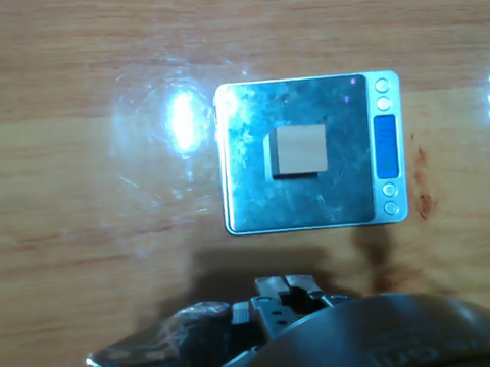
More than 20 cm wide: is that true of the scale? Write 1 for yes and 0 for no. 0
